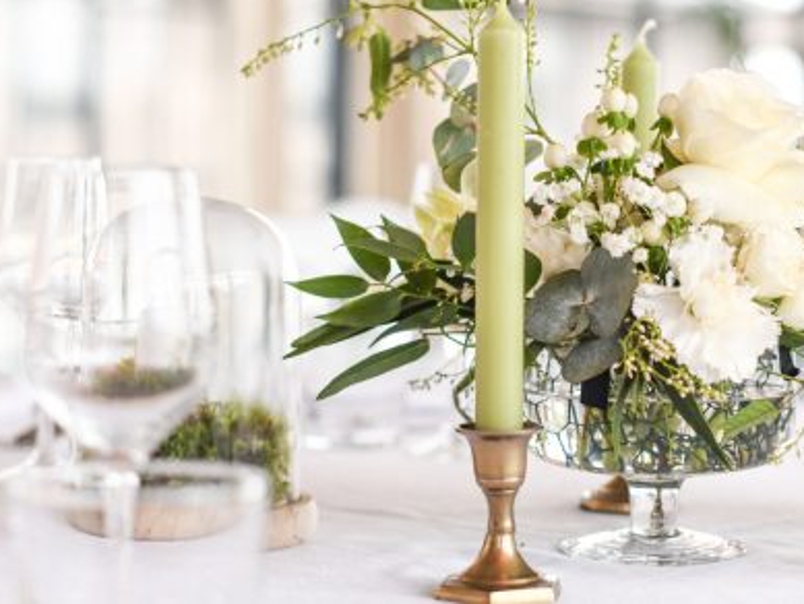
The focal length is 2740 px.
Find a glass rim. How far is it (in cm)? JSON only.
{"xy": [168, 470], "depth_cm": 108.9}
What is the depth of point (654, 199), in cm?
128.9
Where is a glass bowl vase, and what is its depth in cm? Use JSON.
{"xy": [662, 456], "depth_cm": 133.2}
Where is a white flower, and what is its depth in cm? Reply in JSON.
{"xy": [740, 152], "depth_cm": 131.2}
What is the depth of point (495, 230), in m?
1.237
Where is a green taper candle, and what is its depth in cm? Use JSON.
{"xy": [501, 228], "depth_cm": 123.7}
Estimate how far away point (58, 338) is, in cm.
115.6
